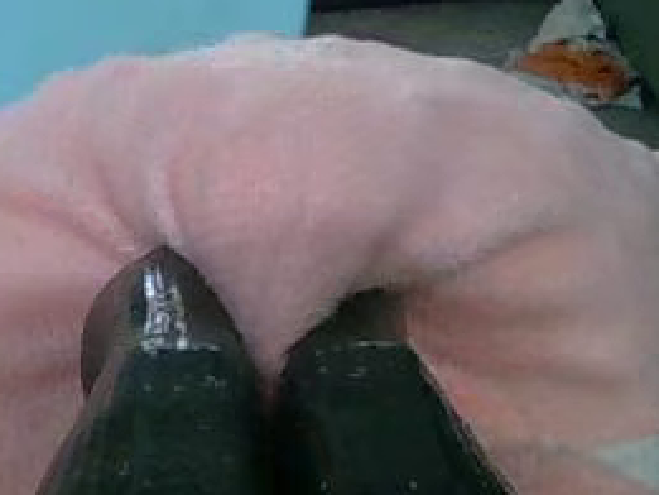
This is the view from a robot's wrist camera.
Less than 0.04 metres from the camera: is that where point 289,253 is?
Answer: No
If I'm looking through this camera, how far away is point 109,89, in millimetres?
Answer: It's roughly 111 millimetres from the lens.
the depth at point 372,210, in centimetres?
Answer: I'd say 9.4 centimetres.
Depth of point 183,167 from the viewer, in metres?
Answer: I'd estimate 0.098 metres.
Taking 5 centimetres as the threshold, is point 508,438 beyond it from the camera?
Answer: Yes
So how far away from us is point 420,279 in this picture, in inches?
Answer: The depth is 3.9 inches.
